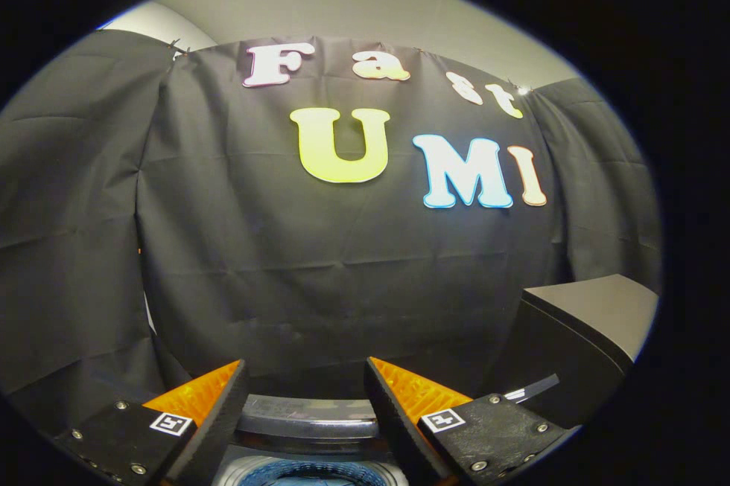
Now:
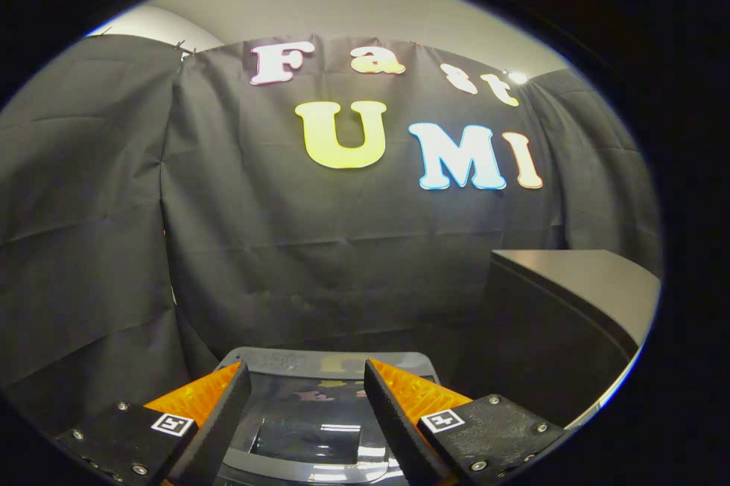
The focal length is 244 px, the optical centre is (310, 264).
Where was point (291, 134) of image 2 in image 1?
[285, 142]
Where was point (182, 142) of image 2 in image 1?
[164, 148]
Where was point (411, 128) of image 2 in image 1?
[415, 140]
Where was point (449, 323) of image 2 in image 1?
[449, 349]
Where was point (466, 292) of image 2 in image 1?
[468, 317]
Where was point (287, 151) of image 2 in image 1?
[279, 161]
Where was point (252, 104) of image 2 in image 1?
[243, 108]
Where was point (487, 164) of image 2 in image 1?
[494, 180]
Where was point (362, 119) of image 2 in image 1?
[363, 128]
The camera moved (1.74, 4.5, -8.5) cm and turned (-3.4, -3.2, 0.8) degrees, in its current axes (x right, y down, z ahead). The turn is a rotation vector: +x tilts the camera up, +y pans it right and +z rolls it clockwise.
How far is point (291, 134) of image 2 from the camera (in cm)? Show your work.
Same point in image 1: (285, 142)
Lens distortion: too large to triangulate
Depth by eye ≈ 72.7 cm
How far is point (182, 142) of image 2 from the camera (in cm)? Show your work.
Same point in image 1: (164, 148)
Lens distortion: too large to triangulate
Depth by eye ≈ 63.9 cm
